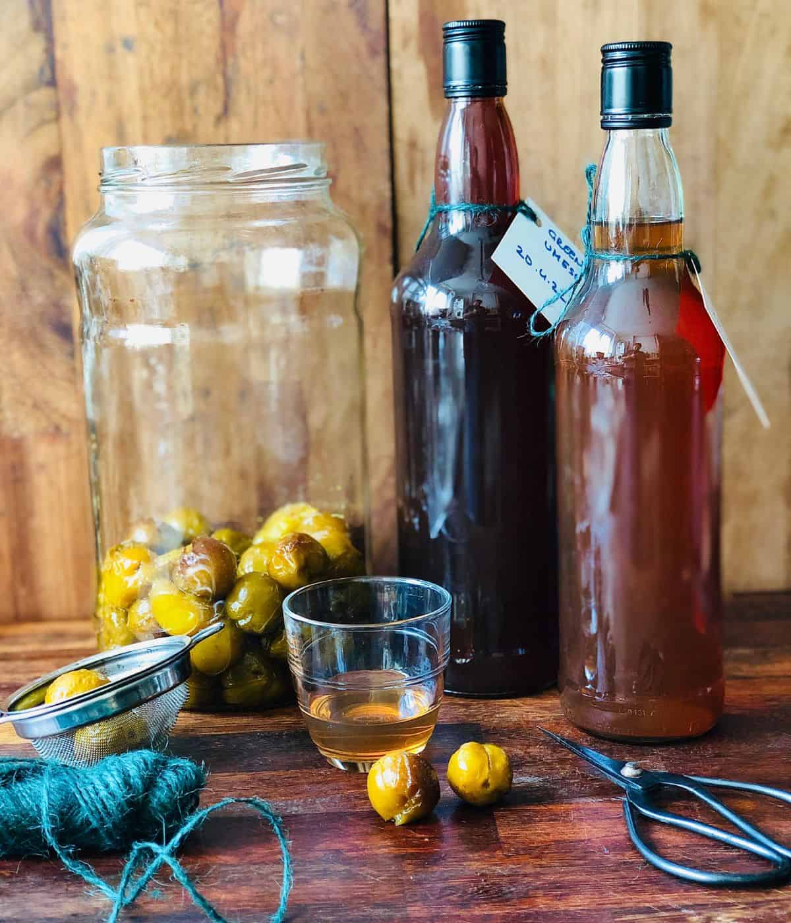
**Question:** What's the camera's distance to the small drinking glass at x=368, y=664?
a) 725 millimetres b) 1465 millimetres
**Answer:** a

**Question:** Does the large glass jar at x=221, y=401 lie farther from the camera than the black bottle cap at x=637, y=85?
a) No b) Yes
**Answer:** b

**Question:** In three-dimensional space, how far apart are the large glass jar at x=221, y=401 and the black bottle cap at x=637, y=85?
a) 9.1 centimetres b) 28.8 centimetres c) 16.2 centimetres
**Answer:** b

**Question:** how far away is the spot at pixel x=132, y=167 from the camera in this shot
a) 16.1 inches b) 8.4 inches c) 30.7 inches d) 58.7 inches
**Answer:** c

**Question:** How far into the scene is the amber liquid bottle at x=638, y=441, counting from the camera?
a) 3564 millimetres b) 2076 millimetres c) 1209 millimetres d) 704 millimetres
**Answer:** d

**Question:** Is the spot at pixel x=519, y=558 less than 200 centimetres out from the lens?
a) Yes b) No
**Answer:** a

